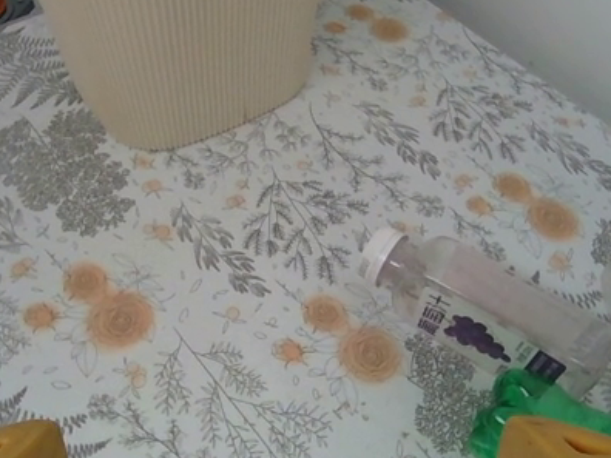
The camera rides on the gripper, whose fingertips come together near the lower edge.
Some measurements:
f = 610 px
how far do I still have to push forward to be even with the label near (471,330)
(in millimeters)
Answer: 245 mm
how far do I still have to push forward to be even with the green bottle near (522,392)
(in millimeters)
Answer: 199 mm
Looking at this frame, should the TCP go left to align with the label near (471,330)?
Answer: Nope
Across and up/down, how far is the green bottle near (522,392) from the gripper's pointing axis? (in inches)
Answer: 5.4 in to the right and 6.4 in down
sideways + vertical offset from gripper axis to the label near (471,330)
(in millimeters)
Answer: 120 mm to the right and 155 mm down
